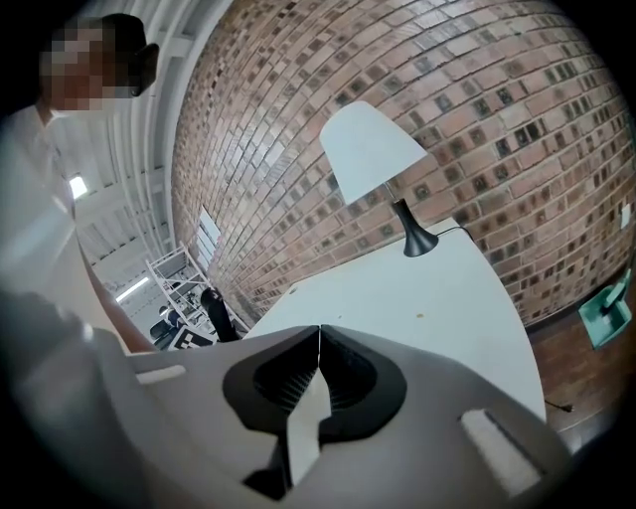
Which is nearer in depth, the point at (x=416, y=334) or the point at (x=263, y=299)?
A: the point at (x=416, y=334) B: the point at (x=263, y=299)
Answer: A
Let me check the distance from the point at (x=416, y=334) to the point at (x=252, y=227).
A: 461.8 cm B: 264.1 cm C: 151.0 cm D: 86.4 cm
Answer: D
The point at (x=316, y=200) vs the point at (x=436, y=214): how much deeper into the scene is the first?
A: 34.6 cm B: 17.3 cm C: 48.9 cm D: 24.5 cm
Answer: B
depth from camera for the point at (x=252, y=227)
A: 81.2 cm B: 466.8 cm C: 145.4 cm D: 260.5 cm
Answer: A
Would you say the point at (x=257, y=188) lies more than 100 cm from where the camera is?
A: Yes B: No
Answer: B
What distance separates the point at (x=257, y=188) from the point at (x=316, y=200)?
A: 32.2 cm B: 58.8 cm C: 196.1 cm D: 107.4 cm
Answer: A
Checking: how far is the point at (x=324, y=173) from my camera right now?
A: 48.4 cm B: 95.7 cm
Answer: A
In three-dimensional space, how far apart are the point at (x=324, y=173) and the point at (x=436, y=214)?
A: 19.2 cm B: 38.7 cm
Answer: B
